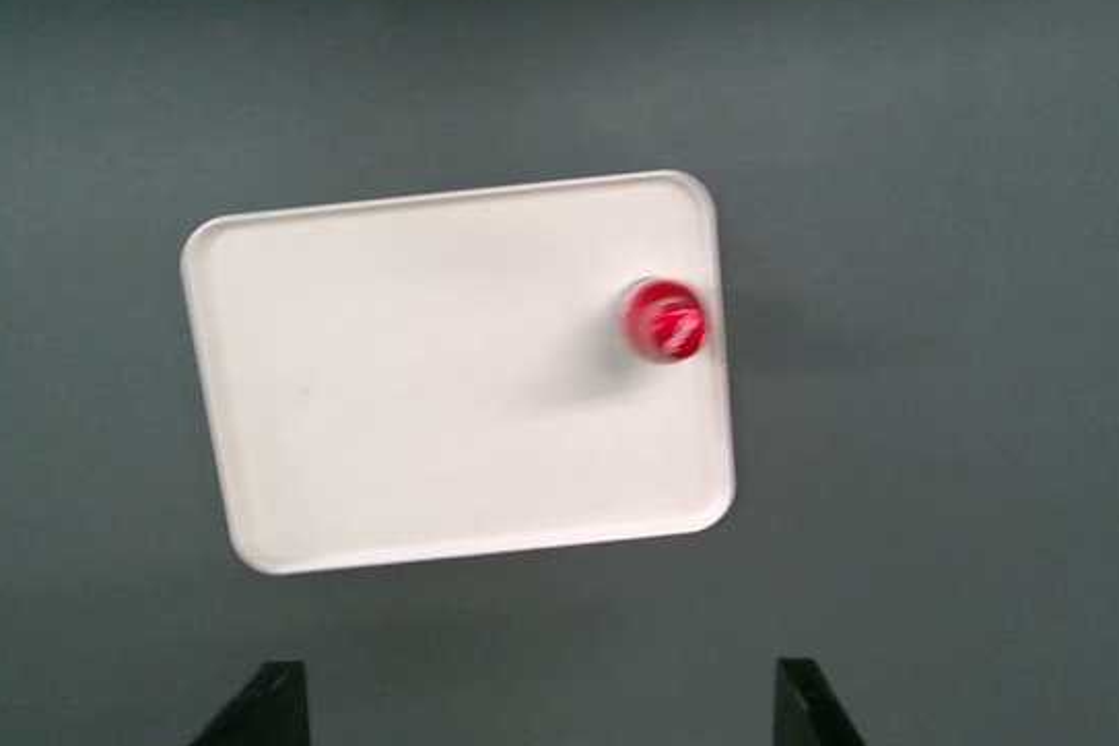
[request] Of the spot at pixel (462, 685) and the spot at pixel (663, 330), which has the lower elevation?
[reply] the spot at pixel (462, 685)
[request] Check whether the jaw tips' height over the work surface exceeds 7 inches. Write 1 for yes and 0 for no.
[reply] 1
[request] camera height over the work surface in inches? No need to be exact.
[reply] roughly 23 inches
